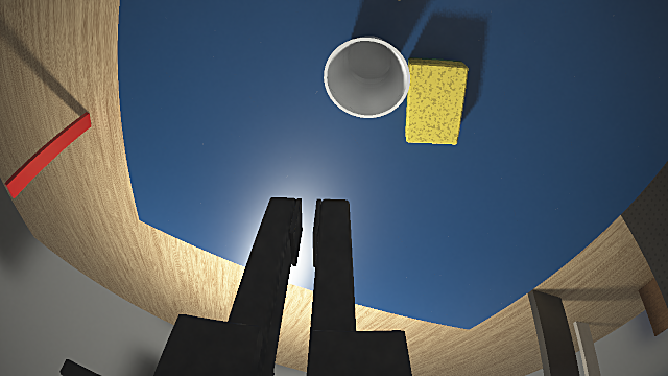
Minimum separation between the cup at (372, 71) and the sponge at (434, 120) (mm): 13
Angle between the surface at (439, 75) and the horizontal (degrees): 0
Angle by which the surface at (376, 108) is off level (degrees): 81
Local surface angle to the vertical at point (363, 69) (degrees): 90
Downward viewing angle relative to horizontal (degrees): 49
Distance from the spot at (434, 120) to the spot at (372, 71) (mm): 96
